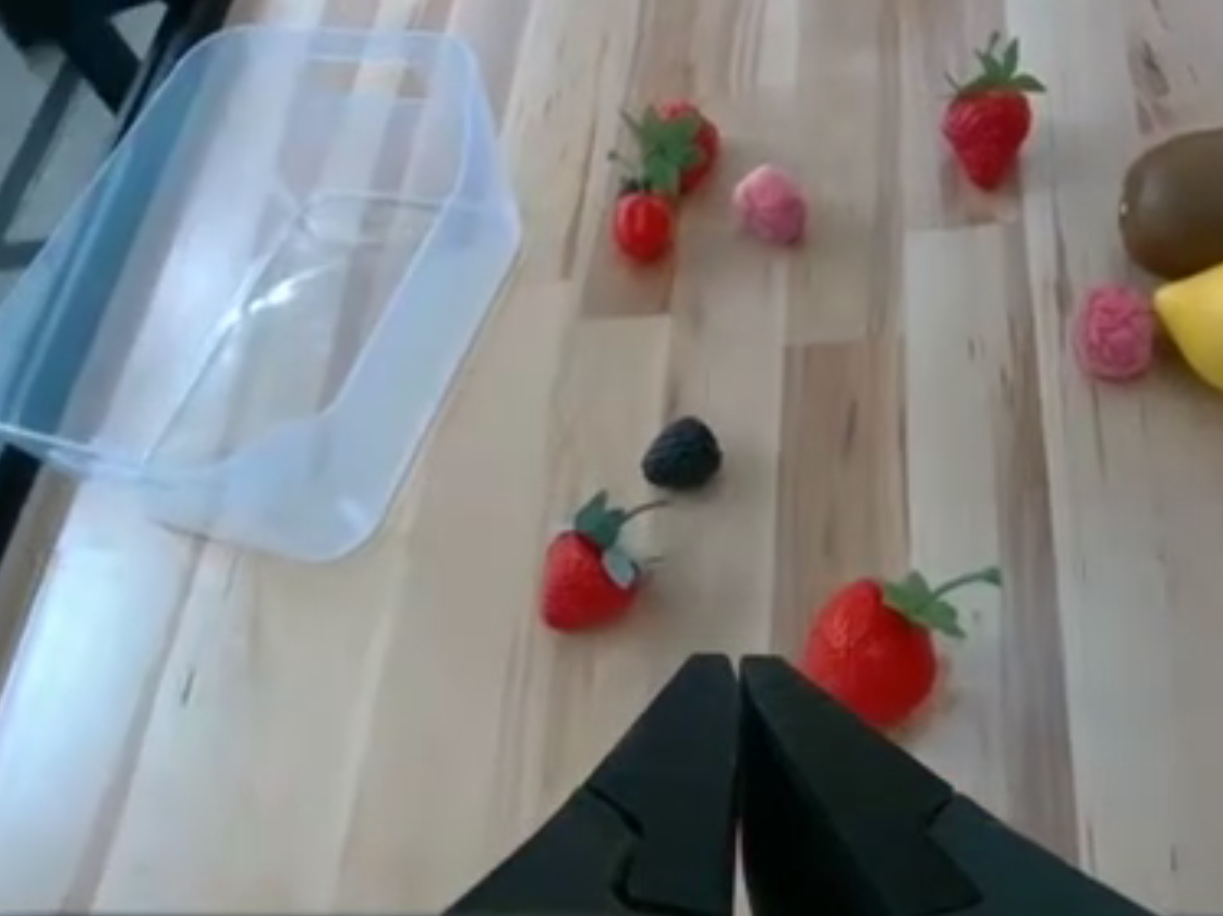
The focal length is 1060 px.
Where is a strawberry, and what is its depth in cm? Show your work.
Location: (868, 659)
Edge pixels: (842, 589), (933, 646)
Apparent size = sqrt((933 - 842)^2 + (646 - 589)^2) = 107 px
Real size ≈ 3.0 cm
Distance = focal length * real size / apparent size = 1060 * 3.0 / 107 = 29.7 cm
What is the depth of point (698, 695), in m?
0.09
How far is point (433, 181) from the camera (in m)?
0.46
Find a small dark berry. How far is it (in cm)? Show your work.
Location: (681, 462)
Edge pixels: (657, 485), (712, 430)
Apparent size = sqrt((712 - 657)^2 + (485 - 430)^2) = 78 px
Real size ≈ 2.6 cm
Distance = focal length * real size / apparent size = 1060 * 2.6 / 78 = 35.3 cm
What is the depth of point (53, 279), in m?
0.46
